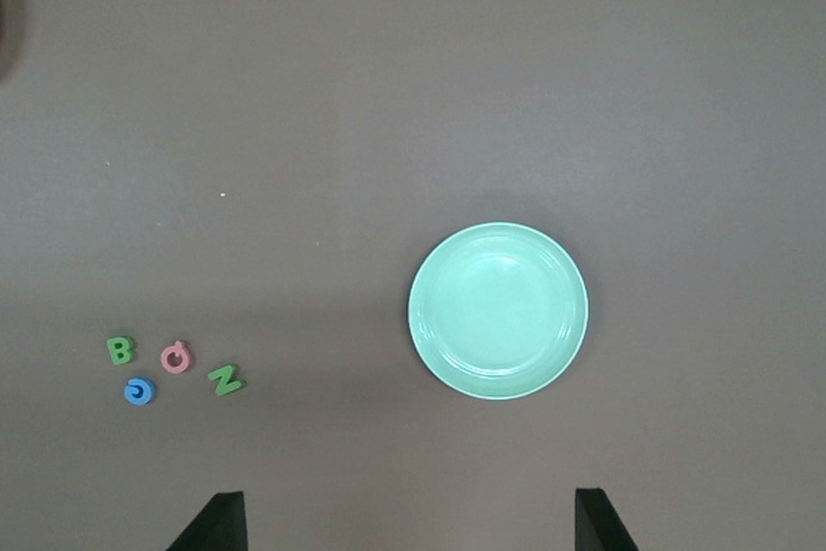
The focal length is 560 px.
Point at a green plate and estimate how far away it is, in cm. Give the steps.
Position in the image: (499, 297)
Edge pixels: (458, 390), (538, 231)
Size in the image = √((538 − 458)² + (390 − 231)²) = 178 px
Real size ≈ 19.8 cm
Distance = focal length × real size / size in the image = 560 × 19.8 / 178 = 62.3 cm
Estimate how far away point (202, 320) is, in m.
0.643
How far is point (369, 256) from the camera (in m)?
0.632
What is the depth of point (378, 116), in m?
0.612
